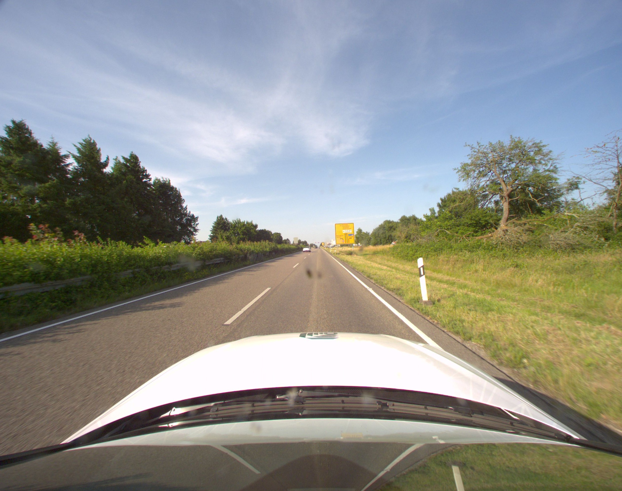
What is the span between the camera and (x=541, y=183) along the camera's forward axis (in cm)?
2007

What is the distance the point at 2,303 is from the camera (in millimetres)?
5128

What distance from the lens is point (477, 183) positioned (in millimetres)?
23628

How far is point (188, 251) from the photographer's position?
1290 centimetres

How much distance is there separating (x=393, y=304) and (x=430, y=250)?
585 inches

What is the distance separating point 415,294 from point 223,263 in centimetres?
1348

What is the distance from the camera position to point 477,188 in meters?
23.6

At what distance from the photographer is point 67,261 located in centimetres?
606

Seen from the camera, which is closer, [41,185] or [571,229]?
[571,229]

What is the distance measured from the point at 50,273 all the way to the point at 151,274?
353cm

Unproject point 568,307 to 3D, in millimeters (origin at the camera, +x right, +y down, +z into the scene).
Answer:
(6129, 1523, 5627)

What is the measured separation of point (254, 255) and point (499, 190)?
2638 centimetres

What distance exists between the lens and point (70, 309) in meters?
6.04

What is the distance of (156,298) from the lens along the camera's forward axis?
23.7ft

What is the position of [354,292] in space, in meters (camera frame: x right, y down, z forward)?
(1.28, 1.56, 7.57)

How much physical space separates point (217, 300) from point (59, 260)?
393 cm

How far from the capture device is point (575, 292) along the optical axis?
6.96 meters

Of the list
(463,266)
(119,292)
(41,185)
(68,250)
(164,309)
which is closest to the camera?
(164,309)

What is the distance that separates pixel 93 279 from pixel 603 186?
30046 millimetres

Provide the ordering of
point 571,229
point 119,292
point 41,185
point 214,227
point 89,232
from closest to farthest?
point 119,292 → point 571,229 → point 41,185 → point 89,232 → point 214,227

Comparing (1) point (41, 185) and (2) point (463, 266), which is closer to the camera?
(2) point (463, 266)

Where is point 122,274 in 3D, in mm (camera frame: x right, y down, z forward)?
(-6509, 1006, 7831)

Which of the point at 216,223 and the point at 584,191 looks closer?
the point at 584,191
